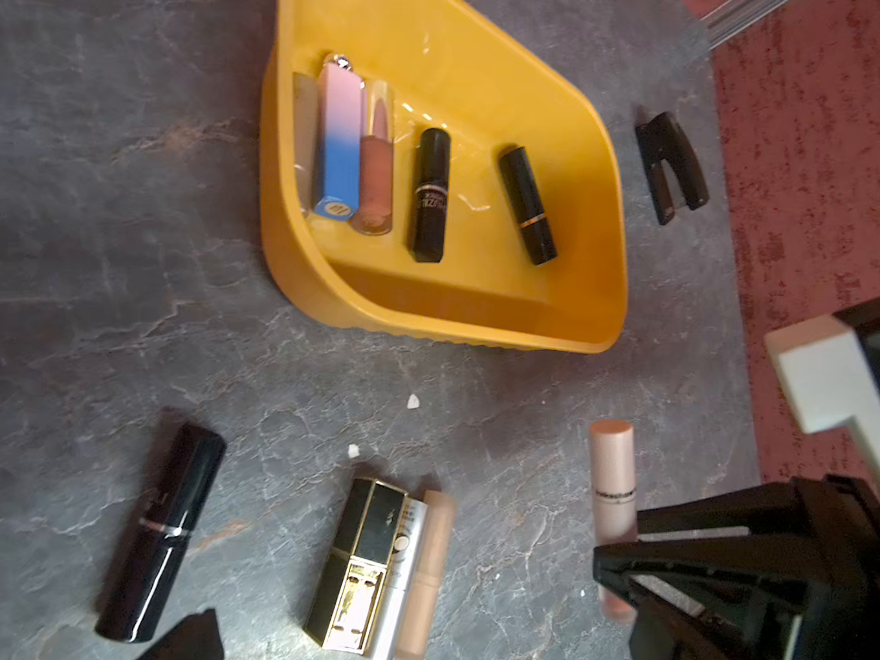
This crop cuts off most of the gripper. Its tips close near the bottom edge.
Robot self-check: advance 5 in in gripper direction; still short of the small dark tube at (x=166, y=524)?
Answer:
no
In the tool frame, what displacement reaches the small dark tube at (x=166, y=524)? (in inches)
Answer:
4.0 in to the left, 1.3 in down, 2.6 in forward
